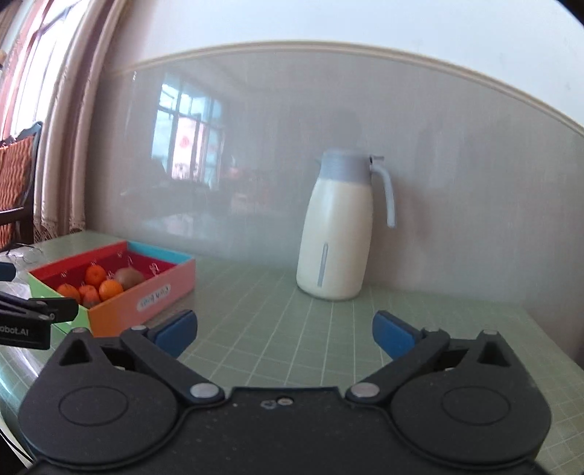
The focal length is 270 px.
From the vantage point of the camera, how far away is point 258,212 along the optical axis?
61.0 cm

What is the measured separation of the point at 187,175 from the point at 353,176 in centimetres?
41.4

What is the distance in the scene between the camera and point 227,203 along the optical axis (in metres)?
0.624

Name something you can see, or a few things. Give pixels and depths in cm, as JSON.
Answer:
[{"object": "jug", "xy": [338, 234], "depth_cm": 44.8}]

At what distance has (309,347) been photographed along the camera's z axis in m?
0.329

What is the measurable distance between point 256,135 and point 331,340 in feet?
1.518

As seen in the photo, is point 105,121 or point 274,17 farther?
point 105,121

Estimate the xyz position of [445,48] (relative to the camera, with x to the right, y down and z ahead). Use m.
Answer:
(0.386, -0.483, 0.438)

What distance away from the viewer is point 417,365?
6.6 centimetres

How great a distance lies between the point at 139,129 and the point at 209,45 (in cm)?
30.7

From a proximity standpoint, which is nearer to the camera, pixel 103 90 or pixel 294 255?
pixel 294 255

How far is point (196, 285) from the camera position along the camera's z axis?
0.462 m

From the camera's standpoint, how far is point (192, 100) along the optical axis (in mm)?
597

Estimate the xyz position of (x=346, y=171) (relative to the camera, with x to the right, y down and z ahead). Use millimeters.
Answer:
(102, -128, 437)

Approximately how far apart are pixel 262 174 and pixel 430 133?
0.386 meters

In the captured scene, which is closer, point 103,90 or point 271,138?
point 271,138

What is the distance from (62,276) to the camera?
31.2cm

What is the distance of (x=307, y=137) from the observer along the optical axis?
0.555 m
